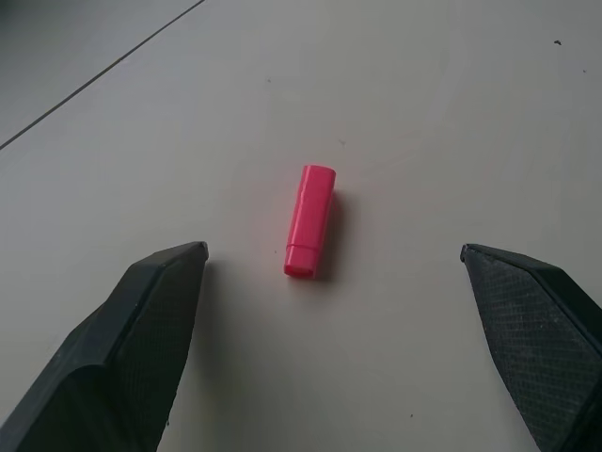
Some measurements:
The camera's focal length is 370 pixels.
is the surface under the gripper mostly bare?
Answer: yes, it's mostly bare.
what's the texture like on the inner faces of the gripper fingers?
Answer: they have a fine, mesh-like ribbed texture.
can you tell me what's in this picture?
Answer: a small pink stick-like object lies on a pale grey surface between two dark gripper fingers.
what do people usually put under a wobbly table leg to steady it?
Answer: a folded piece of paper or cardboard
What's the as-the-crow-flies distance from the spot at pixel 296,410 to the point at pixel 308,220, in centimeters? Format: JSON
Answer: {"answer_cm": 5}
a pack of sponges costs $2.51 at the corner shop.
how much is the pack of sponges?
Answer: $2.51
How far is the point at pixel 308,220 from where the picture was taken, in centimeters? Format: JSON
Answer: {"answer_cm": 10}
